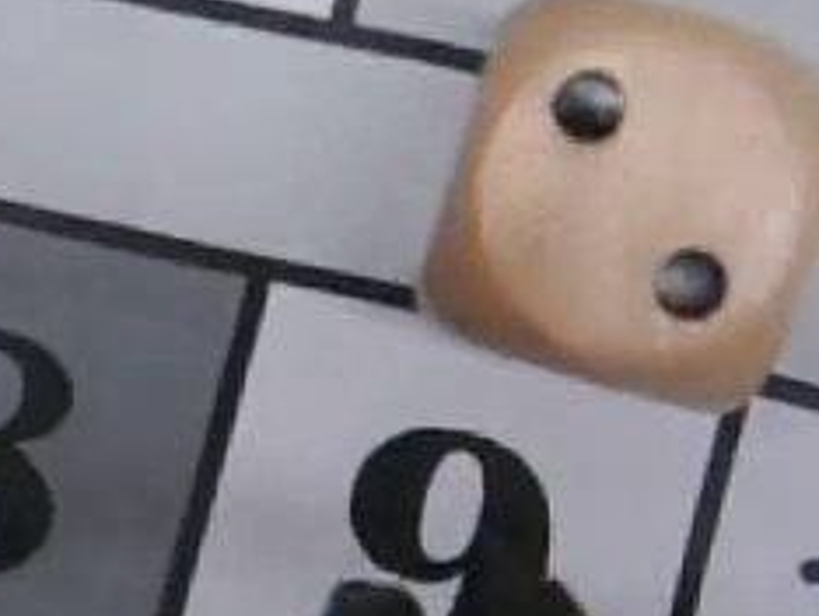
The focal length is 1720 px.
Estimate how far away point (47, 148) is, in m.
0.16
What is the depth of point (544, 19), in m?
0.14
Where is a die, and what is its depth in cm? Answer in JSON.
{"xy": [635, 218], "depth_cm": 13.1}
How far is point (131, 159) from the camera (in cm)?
16.1
